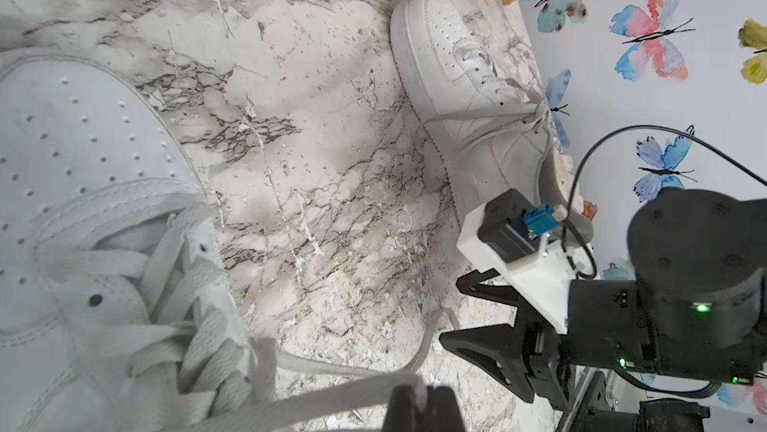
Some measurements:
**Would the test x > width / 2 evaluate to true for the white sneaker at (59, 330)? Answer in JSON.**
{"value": "no"}

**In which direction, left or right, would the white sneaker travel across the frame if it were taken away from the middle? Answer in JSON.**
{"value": "left"}

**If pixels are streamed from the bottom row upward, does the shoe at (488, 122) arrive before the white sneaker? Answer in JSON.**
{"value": "no"}

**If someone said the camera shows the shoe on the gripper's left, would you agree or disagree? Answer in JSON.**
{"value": "disagree"}

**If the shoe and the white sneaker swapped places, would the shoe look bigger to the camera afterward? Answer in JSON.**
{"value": "yes"}

